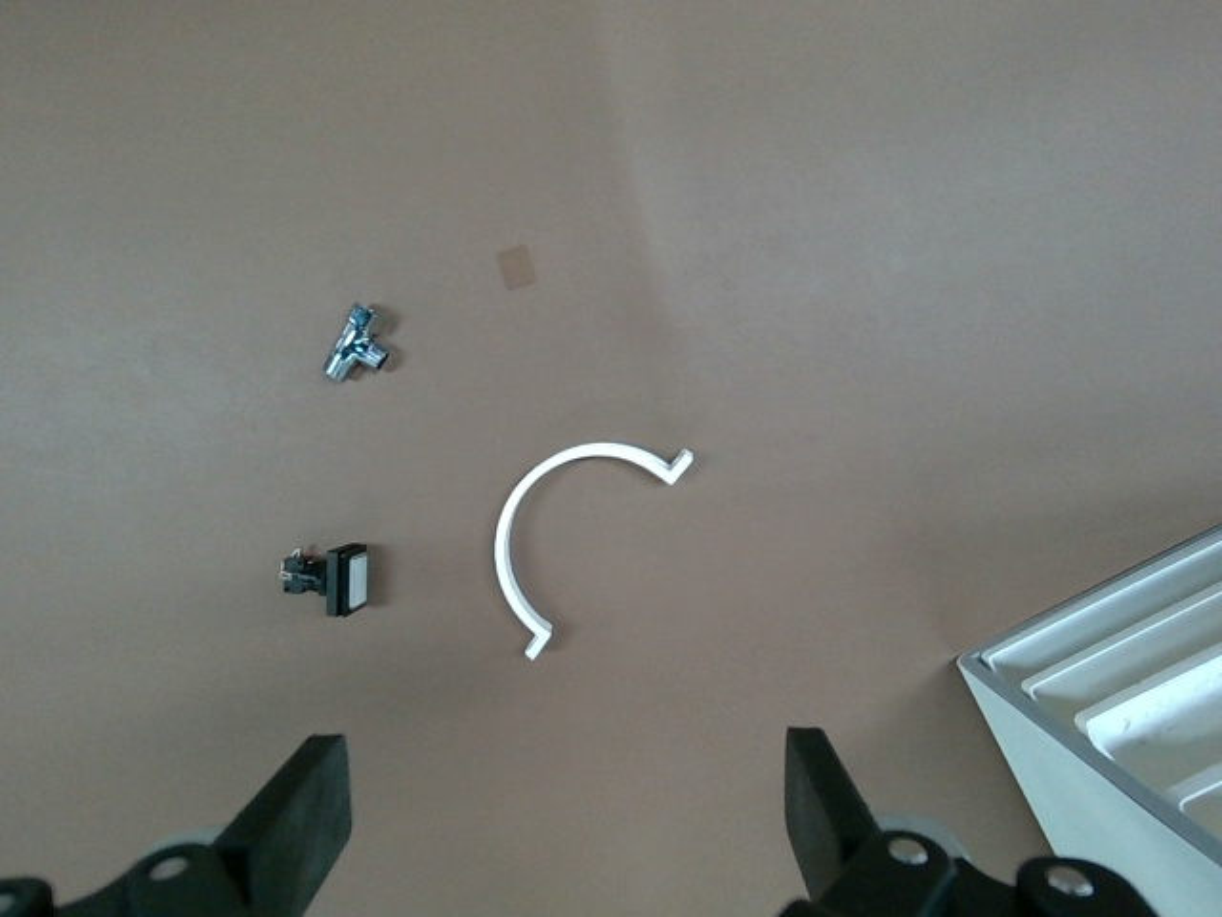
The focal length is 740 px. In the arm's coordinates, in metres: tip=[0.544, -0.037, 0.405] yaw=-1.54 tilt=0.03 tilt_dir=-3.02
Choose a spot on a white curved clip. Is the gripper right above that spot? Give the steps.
White curved clip: pixel (669, 472)
Where the gripper would land: (602, 485)
Error right in the image: about 0.050 m
Error up in the image: about 0.010 m
Image right, in the arm's axes = (cos(yaw), sin(yaw)) = (cos(-1.54), sin(-1.54)) = (0.031, -1.000)
Image up, in the arm's axes = (-sin(yaw), cos(yaw)) = (1.000, 0.031)
Move = error right * image right + error up * image up = 0.050 * (0.031, -1.000) + 0.010 * (1.000, 0.031) = (0.012, -0.050) m
Goal = tip + move = (0.544, -0.037) + (0.012, -0.050) = (0.556, -0.087) m
Length of the move = sqrt(0.012^2 + (-0.050)^2) = 0.051 m
Lined up (within 0.02 m)? 0.051 >= 0.02, so no
